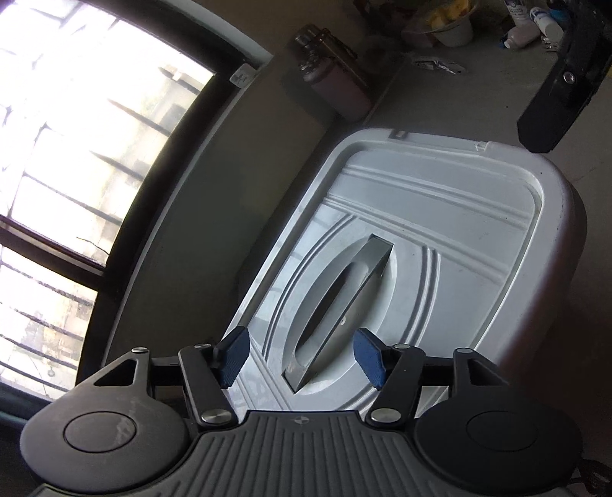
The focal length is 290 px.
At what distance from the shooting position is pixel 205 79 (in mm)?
663

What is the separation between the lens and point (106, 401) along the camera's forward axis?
0.06 metres

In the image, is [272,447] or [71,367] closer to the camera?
[272,447]

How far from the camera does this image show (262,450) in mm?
49

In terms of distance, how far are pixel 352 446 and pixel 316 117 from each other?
767 mm

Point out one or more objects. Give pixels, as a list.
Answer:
- white lid [451,237]
- grey handle [340,306]

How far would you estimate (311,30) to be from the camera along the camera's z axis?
51.8 cm

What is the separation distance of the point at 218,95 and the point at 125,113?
0.887 ft

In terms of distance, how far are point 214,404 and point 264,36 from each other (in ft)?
2.47

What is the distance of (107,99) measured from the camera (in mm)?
553

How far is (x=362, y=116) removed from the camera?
0.62m

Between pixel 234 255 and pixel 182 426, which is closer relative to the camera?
pixel 182 426

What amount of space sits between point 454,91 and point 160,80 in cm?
73.5

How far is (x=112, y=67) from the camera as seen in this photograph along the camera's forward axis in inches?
20.23

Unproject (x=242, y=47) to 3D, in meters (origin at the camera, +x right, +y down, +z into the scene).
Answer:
(-0.151, -0.563, 0.580)

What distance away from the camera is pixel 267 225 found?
2.449 ft

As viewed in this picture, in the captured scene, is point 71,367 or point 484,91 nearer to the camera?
point 484,91

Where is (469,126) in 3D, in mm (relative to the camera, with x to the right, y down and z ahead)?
(292, -235, 389)
